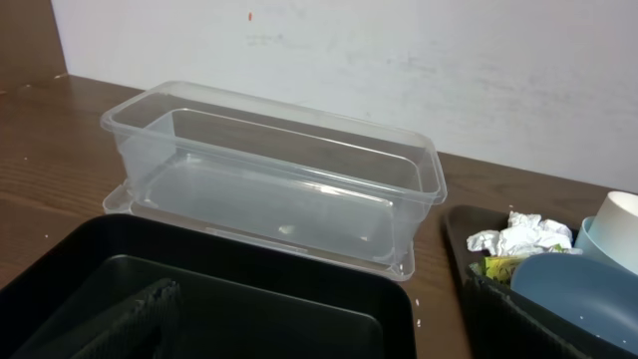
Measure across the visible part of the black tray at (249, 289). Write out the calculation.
Physical span ≈ 26.8 cm
Edge pixels: (7, 286), (397, 286)
Span in pixels = 397 - 7 = 390 px
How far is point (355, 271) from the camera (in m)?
0.267
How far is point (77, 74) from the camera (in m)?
0.622
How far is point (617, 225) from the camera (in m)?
0.348
